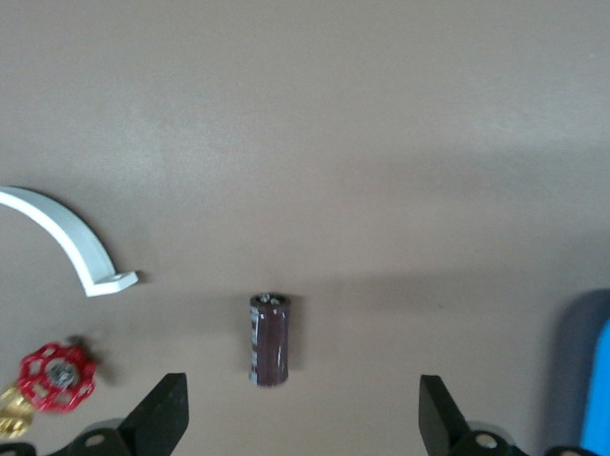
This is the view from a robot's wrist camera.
The side offset from the fingertips to the small red valve wheel works out to 18 centimetres left.
The electrolytic capacitor lies to the gripper's left.
In the gripper's forward direction, the gap from the tips to the electrolytic capacitor measures 11 centimetres.
